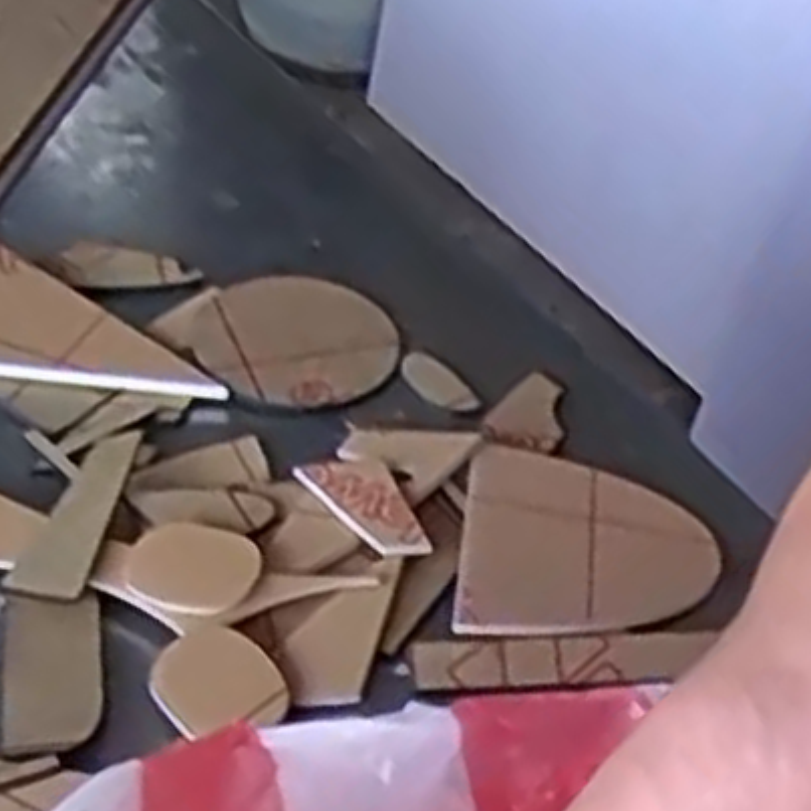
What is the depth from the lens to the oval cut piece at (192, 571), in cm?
41.7
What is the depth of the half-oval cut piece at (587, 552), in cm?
43.1
